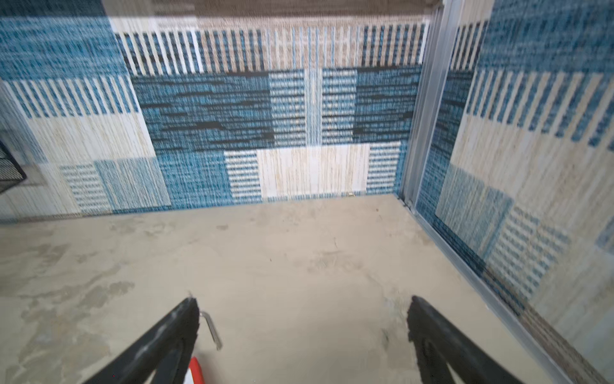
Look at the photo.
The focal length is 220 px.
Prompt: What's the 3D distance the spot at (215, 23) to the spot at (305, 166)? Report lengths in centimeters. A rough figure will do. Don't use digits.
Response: thirty centimetres

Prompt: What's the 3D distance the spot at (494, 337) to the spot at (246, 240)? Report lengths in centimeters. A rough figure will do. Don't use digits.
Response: thirty-five centimetres

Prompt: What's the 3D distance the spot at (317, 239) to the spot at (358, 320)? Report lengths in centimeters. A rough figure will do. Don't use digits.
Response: fifteen centimetres

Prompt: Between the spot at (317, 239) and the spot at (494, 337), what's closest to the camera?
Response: the spot at (494, 337)

